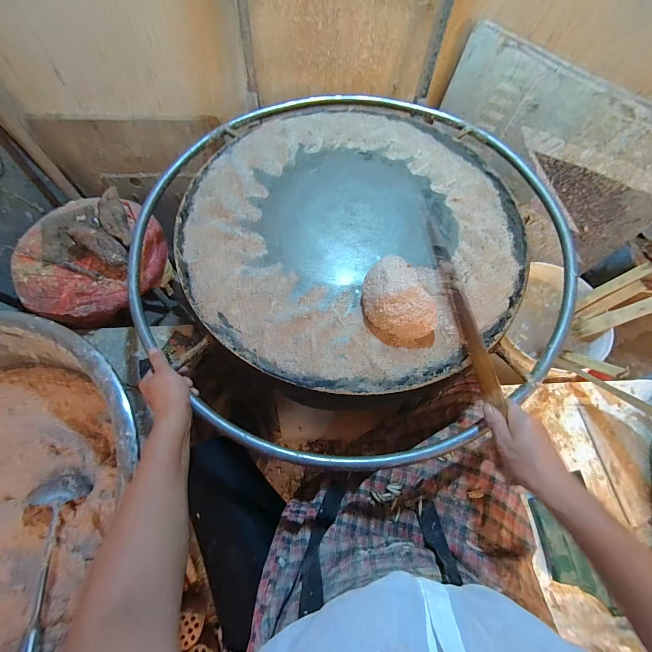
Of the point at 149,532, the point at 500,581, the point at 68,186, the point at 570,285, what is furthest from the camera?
the point at 68,186

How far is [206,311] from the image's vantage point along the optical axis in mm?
483

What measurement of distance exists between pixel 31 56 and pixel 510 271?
118.3 centimetres

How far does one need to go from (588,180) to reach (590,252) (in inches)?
7.53

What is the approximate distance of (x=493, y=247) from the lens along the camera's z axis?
54.2cm

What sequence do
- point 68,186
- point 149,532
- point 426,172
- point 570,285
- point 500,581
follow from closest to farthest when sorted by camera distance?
point 149,532 < point 500,581 < point 570,285 < point 426,172 < point 68,186

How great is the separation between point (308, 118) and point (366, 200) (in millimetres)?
266

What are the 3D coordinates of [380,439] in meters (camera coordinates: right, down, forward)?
(0.114, 0.239, 0.626)

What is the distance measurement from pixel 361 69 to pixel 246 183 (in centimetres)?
50.4

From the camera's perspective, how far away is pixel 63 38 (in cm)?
69.7

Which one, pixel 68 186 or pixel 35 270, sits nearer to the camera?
pixel 35 270

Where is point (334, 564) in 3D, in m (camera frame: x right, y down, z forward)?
(0.011, 0.327, 0.409)

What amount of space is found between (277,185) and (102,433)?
60.3 cm

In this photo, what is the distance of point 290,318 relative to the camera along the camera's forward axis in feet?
1.568

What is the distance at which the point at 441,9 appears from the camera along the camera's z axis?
2.131 feet

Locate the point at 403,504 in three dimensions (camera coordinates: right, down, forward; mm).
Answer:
(126, 290, 485)

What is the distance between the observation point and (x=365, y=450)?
2.017 ft

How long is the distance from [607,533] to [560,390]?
1.441 feet

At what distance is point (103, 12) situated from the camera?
654 millimetres

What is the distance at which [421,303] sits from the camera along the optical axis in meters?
0.436

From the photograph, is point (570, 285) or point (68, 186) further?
point (68, 186)

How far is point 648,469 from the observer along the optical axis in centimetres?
57.3

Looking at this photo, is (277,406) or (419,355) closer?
(419,355)
